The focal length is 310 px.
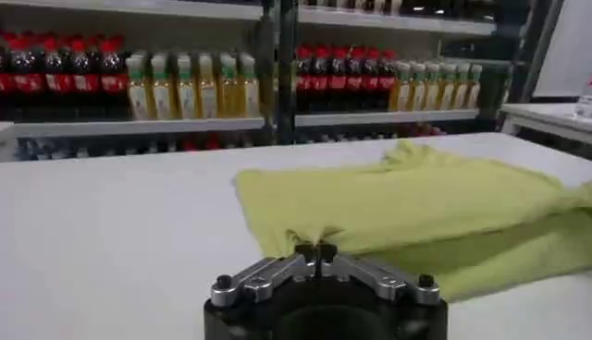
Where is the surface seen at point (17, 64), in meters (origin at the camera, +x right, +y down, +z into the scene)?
(-0.782, -0.307, 0.850)

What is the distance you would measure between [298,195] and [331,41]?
1.151 metres

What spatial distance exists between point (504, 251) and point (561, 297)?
5.4cm

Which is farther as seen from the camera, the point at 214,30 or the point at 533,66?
the point at 533,66

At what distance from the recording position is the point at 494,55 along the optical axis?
50.94 inches

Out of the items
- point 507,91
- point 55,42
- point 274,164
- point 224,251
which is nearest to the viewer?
point 224,251

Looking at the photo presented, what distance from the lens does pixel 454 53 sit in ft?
5.067

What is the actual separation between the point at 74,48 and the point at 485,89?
5.071 feet

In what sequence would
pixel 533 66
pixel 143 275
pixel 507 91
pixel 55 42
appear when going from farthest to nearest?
pixel 533 66 > pixel 507 91 > pixel 55 42 > pixel 143 275

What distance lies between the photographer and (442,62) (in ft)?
4.371

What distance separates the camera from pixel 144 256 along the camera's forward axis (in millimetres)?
300

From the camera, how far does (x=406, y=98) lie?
125.6 cm

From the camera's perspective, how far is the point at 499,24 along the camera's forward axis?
1255 mm

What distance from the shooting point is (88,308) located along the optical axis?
0.241 m

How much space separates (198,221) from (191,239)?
37 millimetres

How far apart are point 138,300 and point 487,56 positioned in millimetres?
1572

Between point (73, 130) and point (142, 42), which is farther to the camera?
point (142, 42)

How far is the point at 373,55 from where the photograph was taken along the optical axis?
1.171 meters

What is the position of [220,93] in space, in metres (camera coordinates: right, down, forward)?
(-0.262, -0.276, 1.050)

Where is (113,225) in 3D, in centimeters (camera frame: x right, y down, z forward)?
(-20.8, 5.9, 34.4)

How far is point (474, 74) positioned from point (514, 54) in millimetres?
155

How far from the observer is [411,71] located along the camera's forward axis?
1252 millimetres
